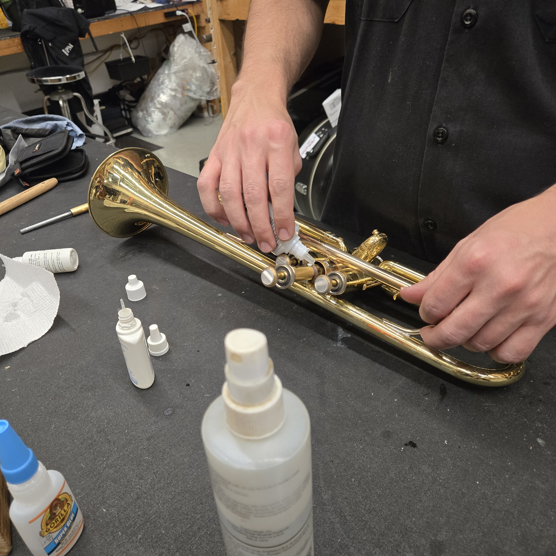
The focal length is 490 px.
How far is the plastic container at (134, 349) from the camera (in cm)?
42.6
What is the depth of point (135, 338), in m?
0.414
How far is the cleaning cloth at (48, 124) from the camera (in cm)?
104.3
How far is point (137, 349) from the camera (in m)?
0.414
